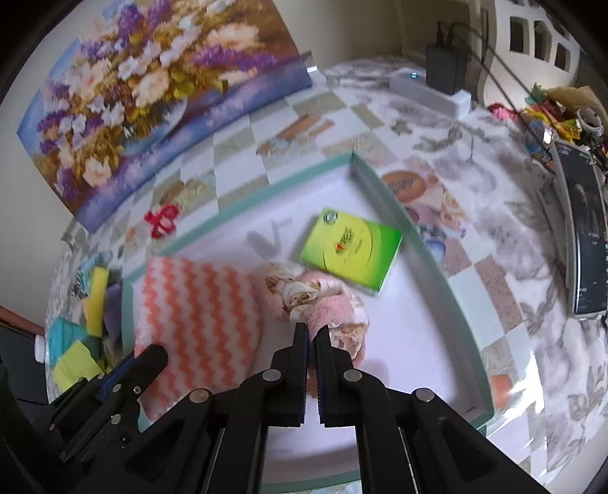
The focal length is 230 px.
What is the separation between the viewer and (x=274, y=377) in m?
0.076

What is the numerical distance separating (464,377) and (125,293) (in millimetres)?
338

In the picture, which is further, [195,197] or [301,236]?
[195,197]

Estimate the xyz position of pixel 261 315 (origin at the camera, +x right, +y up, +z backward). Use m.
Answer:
(-0.037, -0.038, -0.182)

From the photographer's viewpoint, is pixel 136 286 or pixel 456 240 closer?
pixel 456 240

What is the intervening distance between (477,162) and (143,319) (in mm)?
336

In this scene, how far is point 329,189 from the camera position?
211mm

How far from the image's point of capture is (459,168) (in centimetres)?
18.3

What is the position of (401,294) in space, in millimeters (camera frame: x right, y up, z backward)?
(68, -19, -159)

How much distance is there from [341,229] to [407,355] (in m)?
0.101

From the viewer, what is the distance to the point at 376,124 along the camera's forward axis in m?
0.232

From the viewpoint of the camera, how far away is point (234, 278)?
0.182 meters

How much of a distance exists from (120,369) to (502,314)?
0.271 meters

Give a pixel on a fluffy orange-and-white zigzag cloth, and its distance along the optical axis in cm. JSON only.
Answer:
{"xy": [198, 315], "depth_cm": 15.9}

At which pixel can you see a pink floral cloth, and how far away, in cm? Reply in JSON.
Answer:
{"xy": [323, 304], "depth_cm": 12.9}

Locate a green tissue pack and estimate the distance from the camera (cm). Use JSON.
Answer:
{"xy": [350, 251], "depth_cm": 15.6}

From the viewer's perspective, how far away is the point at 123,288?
0.695 feet

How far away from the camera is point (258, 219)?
0.722ft

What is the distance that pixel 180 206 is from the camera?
27.5 centimetres

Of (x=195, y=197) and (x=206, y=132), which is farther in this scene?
(x=206, y=132)
